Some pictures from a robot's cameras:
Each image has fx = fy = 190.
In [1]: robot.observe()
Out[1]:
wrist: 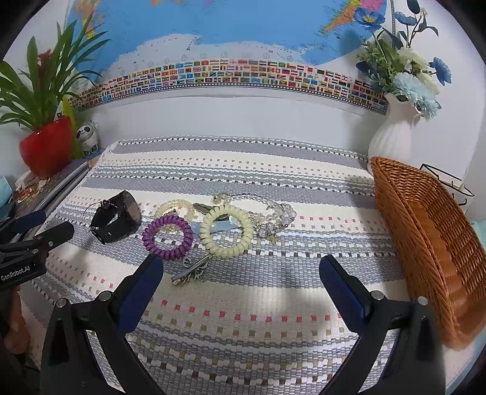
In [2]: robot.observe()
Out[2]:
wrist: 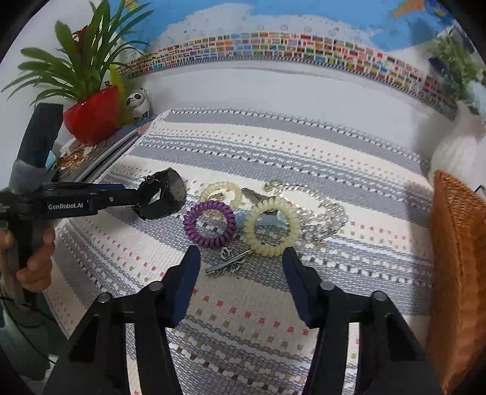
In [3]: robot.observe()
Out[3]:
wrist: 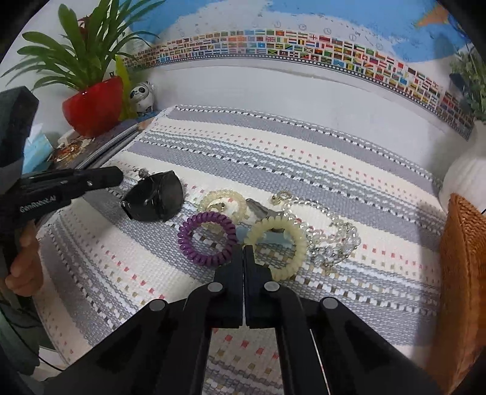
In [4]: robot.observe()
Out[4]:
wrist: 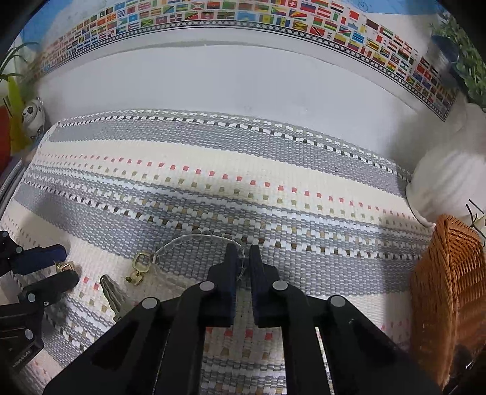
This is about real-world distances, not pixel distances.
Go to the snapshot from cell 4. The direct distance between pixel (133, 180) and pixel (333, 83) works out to 0.234 meters.
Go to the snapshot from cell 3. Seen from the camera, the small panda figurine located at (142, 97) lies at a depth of 0.377 meters.
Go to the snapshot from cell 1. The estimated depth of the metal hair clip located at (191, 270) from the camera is 0.161 meters.
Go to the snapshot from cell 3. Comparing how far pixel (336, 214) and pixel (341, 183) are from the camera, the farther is pixel (341, 183).
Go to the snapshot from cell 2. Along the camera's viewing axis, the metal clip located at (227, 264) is 0.164 meters out.
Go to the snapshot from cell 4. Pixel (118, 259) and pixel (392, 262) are 0.244 meters apart.
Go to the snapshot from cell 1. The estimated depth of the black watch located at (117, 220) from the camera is 0.173 meters.
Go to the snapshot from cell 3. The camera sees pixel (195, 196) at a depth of 0.215 meters.
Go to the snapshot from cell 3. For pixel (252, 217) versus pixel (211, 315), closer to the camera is pixel (211, 315).
